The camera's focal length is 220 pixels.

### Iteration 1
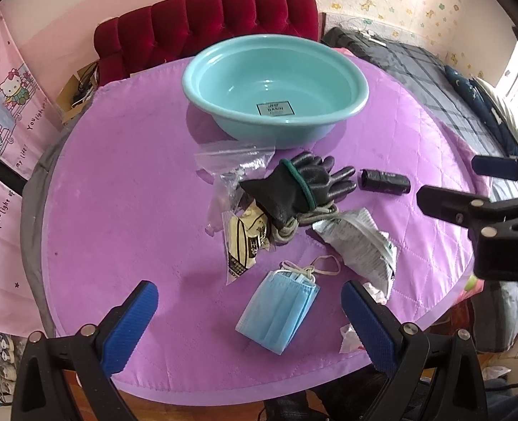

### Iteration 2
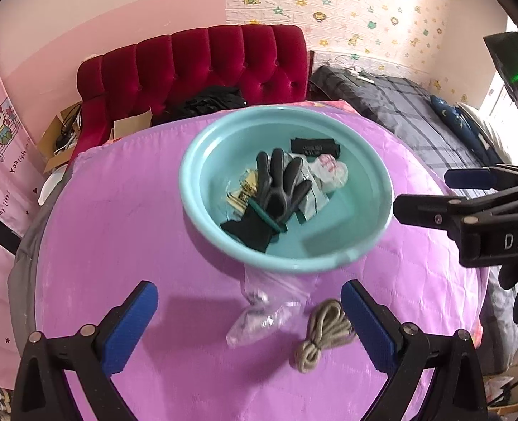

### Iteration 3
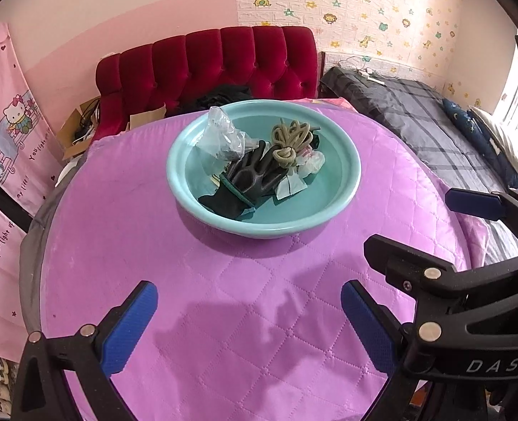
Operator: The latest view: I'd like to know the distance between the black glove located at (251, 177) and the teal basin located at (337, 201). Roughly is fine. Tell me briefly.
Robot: Roughly 12 centimeters in a straight line.
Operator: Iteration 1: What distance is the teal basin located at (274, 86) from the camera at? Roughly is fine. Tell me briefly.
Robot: Depth: 38 centimeters.
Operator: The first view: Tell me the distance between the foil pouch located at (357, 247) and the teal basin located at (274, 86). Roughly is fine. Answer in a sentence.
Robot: They're about 33 centimeters apart.
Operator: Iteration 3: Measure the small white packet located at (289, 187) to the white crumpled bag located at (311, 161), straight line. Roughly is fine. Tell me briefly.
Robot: About 5 centimeters, straight-line.
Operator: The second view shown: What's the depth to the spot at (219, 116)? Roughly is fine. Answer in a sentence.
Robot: The camera is 46 centimeters from the spot at (219, 116).
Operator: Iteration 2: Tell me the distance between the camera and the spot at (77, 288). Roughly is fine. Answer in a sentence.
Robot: That's 23 centimeters.
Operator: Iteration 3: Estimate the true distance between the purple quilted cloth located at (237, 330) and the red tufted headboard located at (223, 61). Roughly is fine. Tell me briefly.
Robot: Close to 119 centimeters.
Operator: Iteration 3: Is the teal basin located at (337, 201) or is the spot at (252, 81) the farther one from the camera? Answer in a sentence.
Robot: It's the spot at (252, 81).
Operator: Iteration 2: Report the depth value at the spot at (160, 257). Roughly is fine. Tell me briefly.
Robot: Around 28 centimeters.
